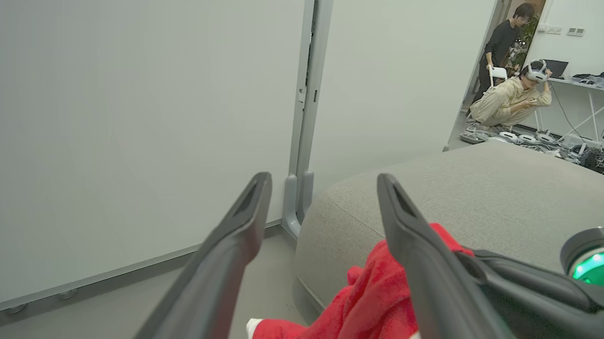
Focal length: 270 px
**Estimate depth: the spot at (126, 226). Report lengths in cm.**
61.2

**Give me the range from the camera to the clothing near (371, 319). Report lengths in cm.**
12.0

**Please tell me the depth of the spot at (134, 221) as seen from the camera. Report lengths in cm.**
61.8

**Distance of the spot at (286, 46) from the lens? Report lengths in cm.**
66.6

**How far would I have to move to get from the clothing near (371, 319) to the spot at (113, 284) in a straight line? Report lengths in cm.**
78.3

